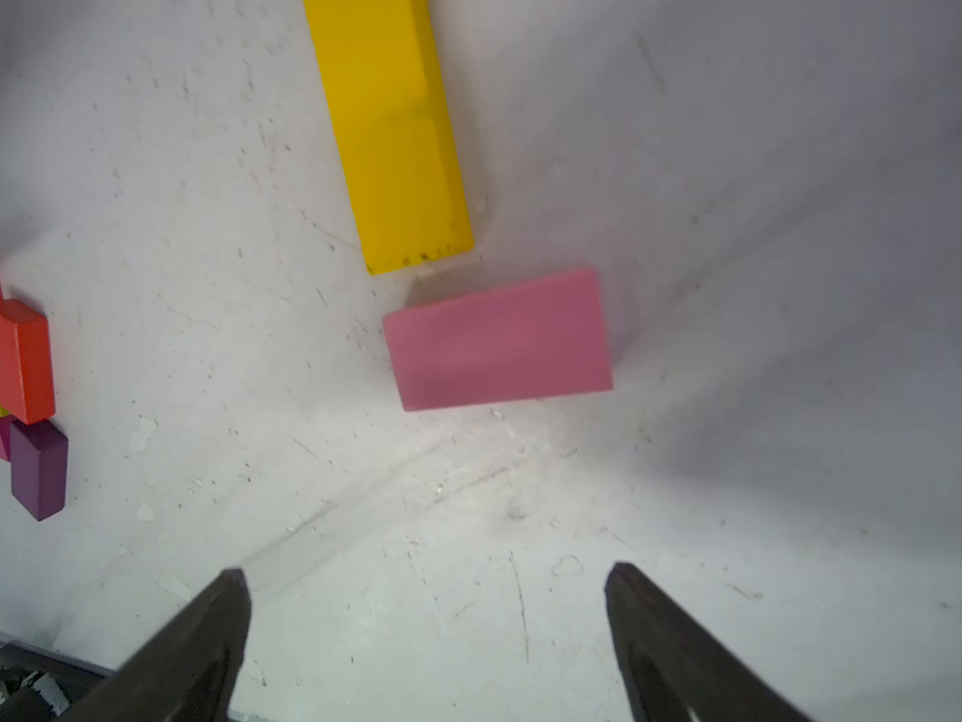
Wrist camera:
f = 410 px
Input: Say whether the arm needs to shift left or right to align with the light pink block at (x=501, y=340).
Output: Relative to the end effector, the light pink block at (x=501, y=340) falls on the right.
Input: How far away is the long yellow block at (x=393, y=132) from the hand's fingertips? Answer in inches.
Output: Measured from the fingertips, the long yellow block at (x=393, y=132) is 4.2 inches away.
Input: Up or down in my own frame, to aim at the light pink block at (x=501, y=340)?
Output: From the wrist cam's viewpoint, getting the tool on the light pink block at (x=501, y=340) means going up.
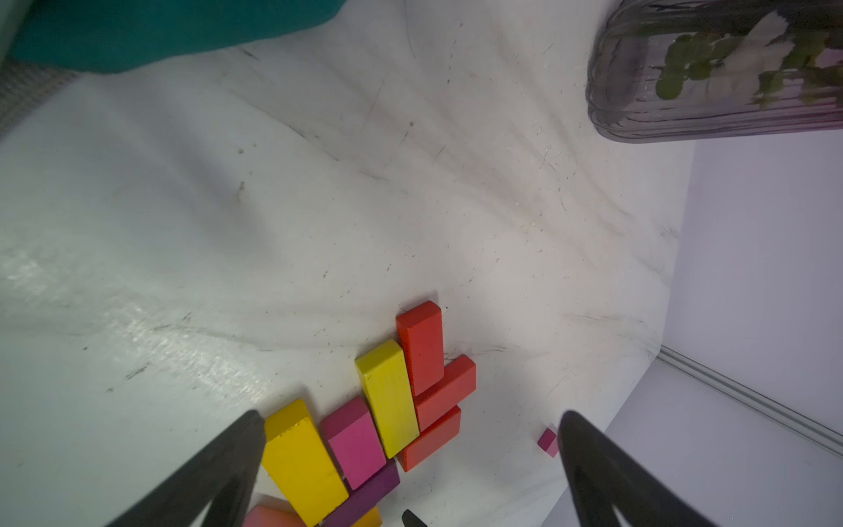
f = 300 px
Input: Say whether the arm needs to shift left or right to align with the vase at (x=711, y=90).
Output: Relative to the end effector, the vase at (x=711, y=90) falls on the right.
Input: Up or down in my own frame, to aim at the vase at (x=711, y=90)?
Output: From the wrist cam's viewpoint, getting the tool on the vase at (x=711, y=90) means going up.
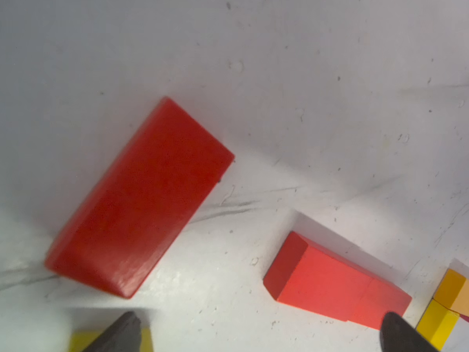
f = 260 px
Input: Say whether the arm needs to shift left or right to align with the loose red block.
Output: Relative to the end effector, the loose red block falls on the left.
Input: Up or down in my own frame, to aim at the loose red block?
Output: From the wrist cam's viewpoint, getting the tool on the loose red block means going up.
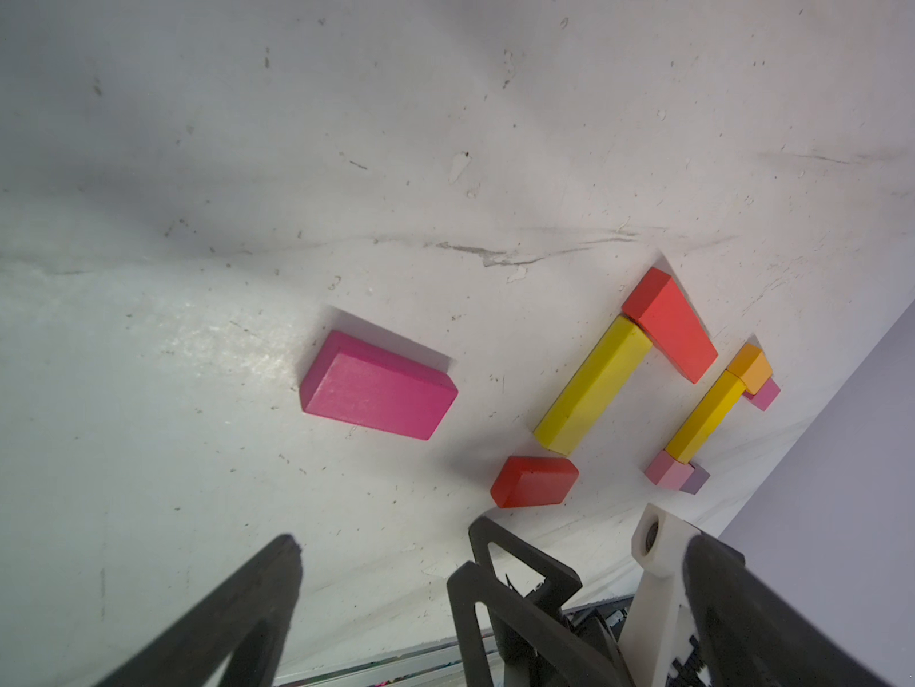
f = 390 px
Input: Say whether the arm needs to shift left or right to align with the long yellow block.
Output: Relative to the end effector, the long yellow block falls on the right.
